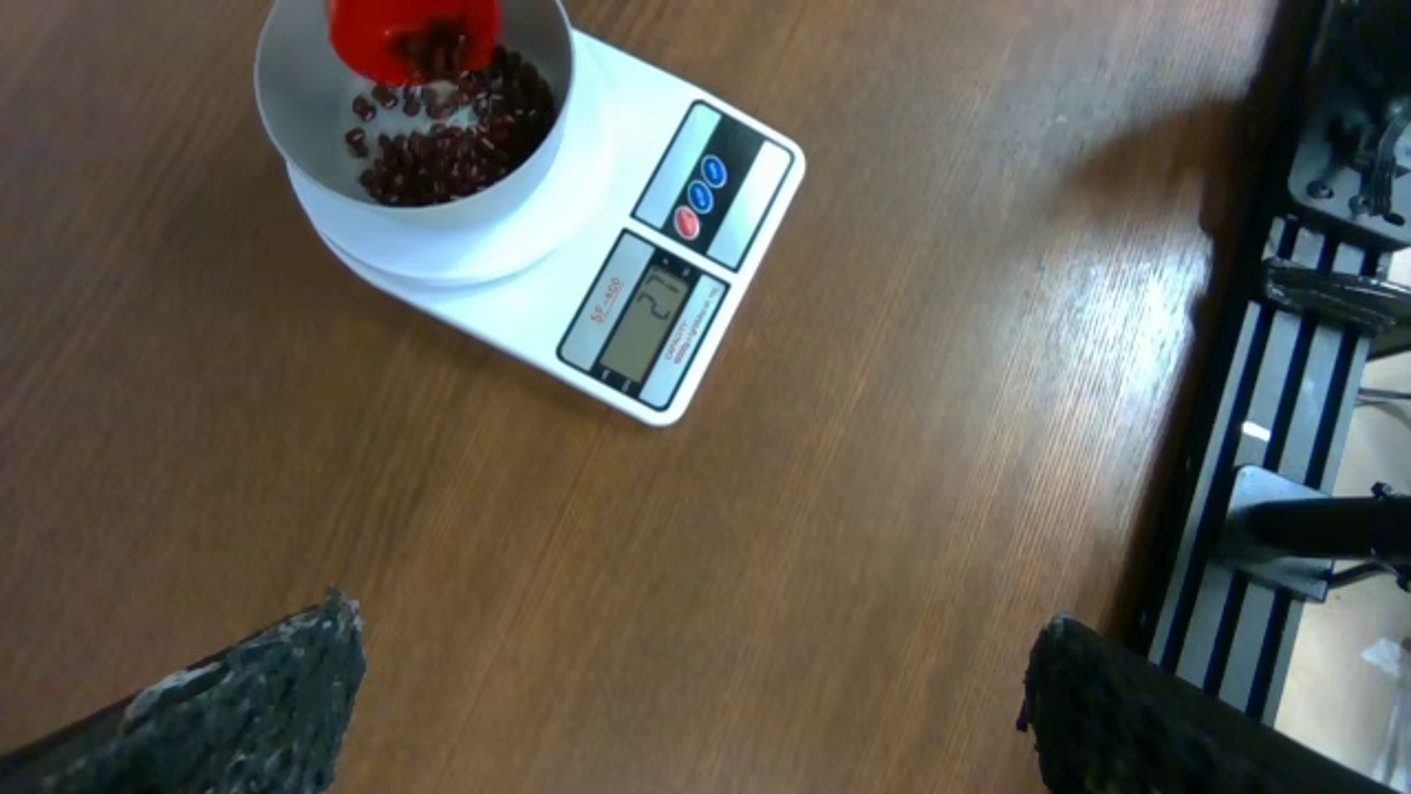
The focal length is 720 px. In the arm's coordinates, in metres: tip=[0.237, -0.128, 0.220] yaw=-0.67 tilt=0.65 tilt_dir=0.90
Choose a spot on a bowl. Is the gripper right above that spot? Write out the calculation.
Bowl: at (305, 84)
Where the gripper would land: (700, 570)
Gap right in the picture ≈ -0.163 m
Gap up in the picture ≈ 0.193 m
Picture right, in the arm's axes = (cos(yaw), sin(yaw)) = (cos(-0.67), sin(-0.67)) = (0.784, -0.621)
Picture up, in the arm's axes = (-sin(yaw), cos(yaw)) = (0.621, 0.784)
Move = gap right × picture right + gap up × picture up = -0.163 × (0.784, -0.621) + 0.193 × (0.621, 0.784) = (-0.008, 0.253) m
New position = tip + move = (0.237, -0.128) + (-0.008, 0.253) = (0.229, 0.125) m
Distance to move = √((-0.008)² + 0.253²) = 0.253 m
Lined up (within 0.02 m)? 0.253 ≥ 0.02, so no
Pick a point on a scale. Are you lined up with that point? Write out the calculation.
Scale: at (596, 285)
Where the gripper would land: (700, 570)
Gap right in the picture ≈ -0.049 m
Gap up in the picture ≈ 0.126 m
Picture right, in the arm's axes = (cos(yaw), sin(yaw)) = (cos(-0.67), sin(-0.67)) = (0.784, -0.621)
Picture up, in the arm's axes = (-sin(yaw), cos(yaw)) = (0.621, 0.784)
Move = gap right × picture right + gap up × picture up = -0.049 × (0.784, -0.621) + 0.126 × (0.621, 0.784) = (0.040, 0.129) m
New position = tip + move = (0.237, -0.128) + (0.040, 0.129) = (0.277, 0.001) m
Distance to move = √(0.040² + 0.129²) = 0.135 m
Lined up (within 0.02 m)? 0.135 ≥ 0.02, so no
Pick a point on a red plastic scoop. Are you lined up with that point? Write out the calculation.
Red plastic scoop: at (384, 31)
Where the gripper would land: (700, 570)
Gap right in the picture ≈ -0.113 m
Gap up in the picture ≈ 0.186 m
Picture right, in the arm's axes = (cos(yaw), sin(yaw)) = (cos(-0.67), sin(-0.67)) = (0.784, -0.621)
Picture up, in the arm's axes = (-sin(yaw), cos(yaw)) = (0.621, 0.784)
Move = gap right × picture right + gap up × picture up = -0.113 × (0.784, -0.621) + 0.186 × (0.621, 0.784) = (0.027, 0.216) m
New position = tip + move = (0.237, -0.128) + (0.027, 0.216) = (0.264, 0.088) m
Distance to move = √(0.027² + 0.216²) = 0.218 m
Lined up (within 0.02 m)? 0.218 ≥ 0.02, so no
